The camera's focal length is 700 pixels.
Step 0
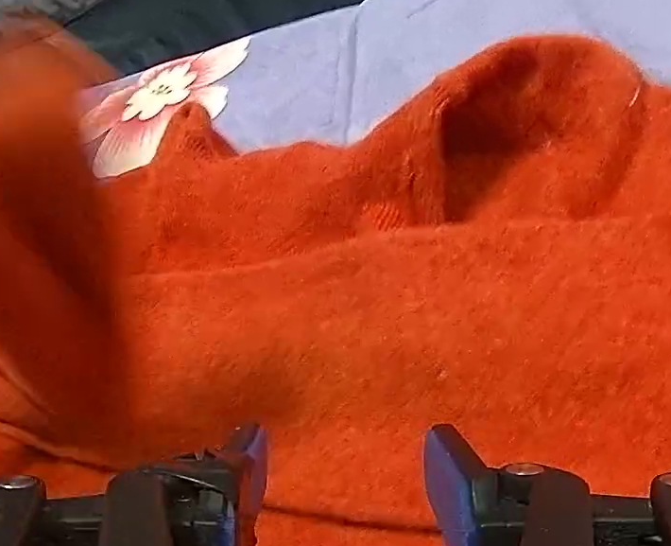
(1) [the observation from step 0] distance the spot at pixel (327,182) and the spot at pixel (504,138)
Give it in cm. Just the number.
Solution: 8.7
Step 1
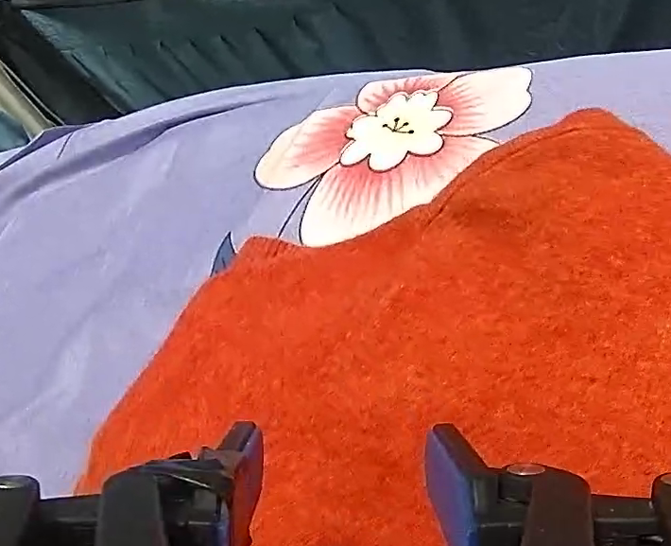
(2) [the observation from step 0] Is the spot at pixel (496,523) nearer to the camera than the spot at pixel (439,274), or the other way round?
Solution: spot at pixel (496,523)
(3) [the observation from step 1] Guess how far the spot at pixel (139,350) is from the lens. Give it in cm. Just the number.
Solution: 37.6
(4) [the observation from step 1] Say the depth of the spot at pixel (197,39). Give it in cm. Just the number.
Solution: 107.0
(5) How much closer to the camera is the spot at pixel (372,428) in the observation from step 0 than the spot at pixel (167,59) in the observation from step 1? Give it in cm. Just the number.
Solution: 90.3
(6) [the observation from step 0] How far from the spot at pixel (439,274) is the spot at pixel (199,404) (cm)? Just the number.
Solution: 12.0
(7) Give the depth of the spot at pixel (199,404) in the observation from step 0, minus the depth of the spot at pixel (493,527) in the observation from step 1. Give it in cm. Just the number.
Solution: 22.1
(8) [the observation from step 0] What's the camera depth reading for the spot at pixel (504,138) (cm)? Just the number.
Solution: 30.9
